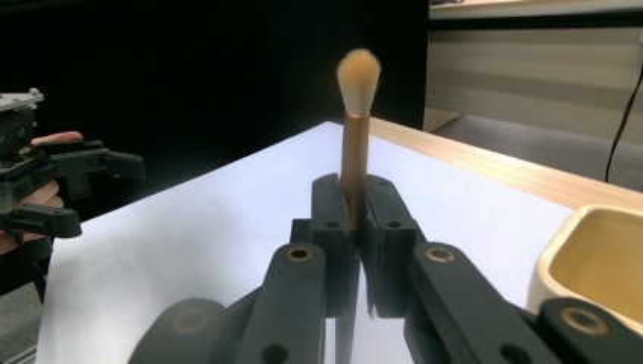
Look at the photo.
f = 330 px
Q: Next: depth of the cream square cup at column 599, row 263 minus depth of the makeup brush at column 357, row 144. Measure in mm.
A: 101 millimetres
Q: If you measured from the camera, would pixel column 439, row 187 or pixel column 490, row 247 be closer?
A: Pixel column 490, row 247
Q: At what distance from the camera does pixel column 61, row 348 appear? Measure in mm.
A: 300 millimetres
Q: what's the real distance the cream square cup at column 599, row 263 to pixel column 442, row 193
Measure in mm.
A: 213 millimetres
